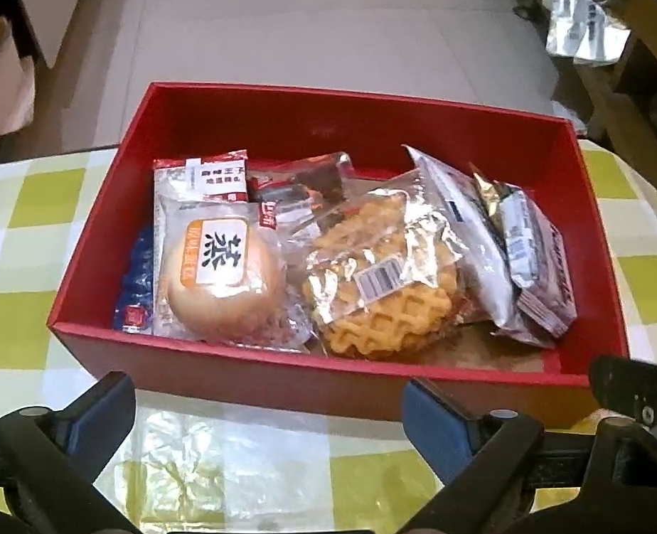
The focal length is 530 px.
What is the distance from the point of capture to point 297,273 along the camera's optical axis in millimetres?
282

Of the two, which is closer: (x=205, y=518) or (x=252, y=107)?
(x=205, y=518)

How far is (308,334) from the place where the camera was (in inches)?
10.83

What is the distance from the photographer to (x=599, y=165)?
39.9 cm

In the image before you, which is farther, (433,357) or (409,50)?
(409,50)

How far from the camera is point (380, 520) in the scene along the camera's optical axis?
249 millimetres

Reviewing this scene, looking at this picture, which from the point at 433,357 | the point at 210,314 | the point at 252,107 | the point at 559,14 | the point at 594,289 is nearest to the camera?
the point at 210,314

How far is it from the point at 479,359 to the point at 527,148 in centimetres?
14.7

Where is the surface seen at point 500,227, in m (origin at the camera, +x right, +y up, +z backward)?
(0.102, 0.023, -0.301)

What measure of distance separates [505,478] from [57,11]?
35.66 inches

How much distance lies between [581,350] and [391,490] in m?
0.13

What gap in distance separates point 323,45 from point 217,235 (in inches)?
30.09

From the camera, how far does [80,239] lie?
250mm

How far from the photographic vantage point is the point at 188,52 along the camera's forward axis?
2.890 ft

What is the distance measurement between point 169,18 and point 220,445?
3.072 ft

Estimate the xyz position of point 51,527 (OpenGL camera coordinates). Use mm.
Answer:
(-38, -37, -60)

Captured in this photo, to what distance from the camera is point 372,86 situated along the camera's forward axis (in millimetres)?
843

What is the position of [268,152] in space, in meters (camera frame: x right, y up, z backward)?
(-0.041, 0.080, -0.363)

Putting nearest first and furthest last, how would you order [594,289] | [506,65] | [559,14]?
[594,289], [559,14], [506,65]

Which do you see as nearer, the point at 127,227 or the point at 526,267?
the point at 526,267

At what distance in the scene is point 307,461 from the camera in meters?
0.27

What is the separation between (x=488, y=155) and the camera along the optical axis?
1.138ft

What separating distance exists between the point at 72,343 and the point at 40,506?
187mm
